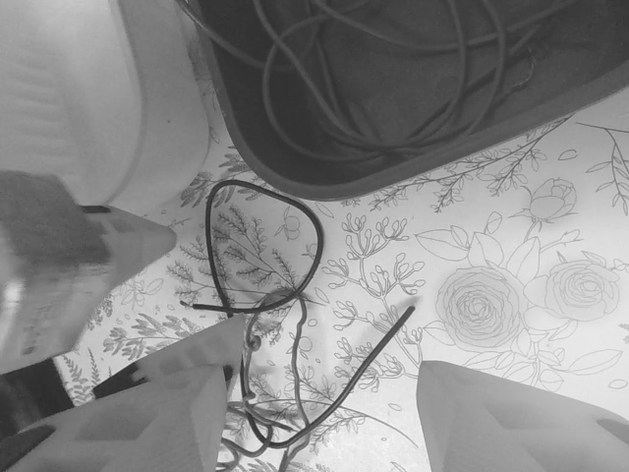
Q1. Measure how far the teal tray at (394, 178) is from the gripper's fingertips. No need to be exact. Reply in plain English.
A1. The gap is 7 cm.

